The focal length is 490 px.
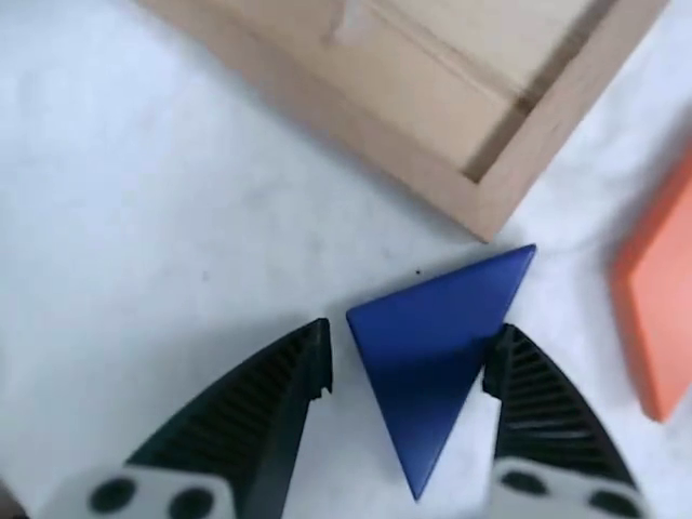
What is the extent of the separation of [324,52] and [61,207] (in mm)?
88

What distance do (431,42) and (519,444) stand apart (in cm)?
9.9

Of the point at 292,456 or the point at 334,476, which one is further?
the point at 334,476

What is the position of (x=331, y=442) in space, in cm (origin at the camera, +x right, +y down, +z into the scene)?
(-0.8, 5.3, 14.0)

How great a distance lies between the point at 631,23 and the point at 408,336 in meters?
0.096

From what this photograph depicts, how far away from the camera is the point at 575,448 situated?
85 mm

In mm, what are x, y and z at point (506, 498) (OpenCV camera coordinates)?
(22, 35, 72)

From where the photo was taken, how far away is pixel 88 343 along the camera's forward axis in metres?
0.144

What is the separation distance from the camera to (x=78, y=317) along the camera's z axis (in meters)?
0.144

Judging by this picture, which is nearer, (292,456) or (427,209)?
(292,456)

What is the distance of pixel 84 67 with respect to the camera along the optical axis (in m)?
0.138

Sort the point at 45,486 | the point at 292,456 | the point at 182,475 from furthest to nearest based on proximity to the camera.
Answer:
the point at 45,486, the point at 292,456, the point at 182,475

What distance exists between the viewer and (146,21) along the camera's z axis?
136 mm

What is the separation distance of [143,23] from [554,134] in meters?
0.115

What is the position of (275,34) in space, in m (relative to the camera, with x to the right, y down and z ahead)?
(-0.022, -0.061, 0.132)

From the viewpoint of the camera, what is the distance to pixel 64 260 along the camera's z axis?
5.62 inches

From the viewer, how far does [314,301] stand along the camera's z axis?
5.42 inches

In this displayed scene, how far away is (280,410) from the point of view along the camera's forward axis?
9.7 cm

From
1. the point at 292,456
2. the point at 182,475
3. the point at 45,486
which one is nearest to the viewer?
the point at 182,475

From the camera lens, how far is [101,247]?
142 millimetres

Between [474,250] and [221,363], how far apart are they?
0.259ft

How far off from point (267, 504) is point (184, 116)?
10.3 cm
